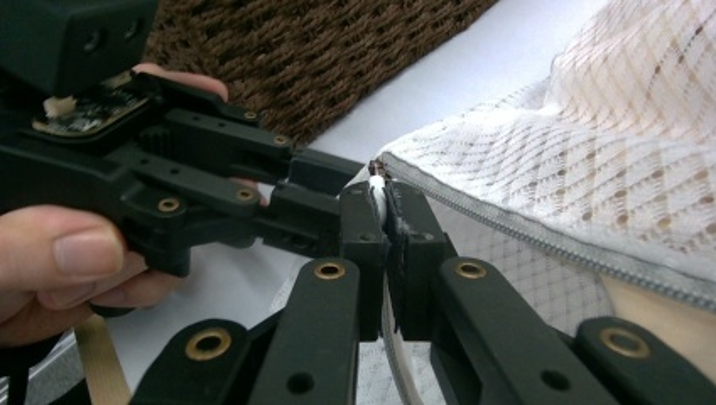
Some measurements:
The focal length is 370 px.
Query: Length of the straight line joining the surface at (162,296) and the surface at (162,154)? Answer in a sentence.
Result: A straight line from the surface at (162,296) to the surface at (162,154) would be 68 millimeters long.
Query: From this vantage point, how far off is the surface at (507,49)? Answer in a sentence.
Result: In camera coordinates, the surface at (507,49) has a depth of 259 millimeters.
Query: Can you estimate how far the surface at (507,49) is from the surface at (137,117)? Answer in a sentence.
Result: The surface at (137,117) and the surface at (507,49) sit about 238 millimeters from each other.
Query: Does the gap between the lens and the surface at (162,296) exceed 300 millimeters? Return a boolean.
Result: false
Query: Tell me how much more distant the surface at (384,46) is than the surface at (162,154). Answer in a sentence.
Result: Along the optical axis, the surface at (384,46) is offset behind the surface at (162,154) by 105 millimeters.
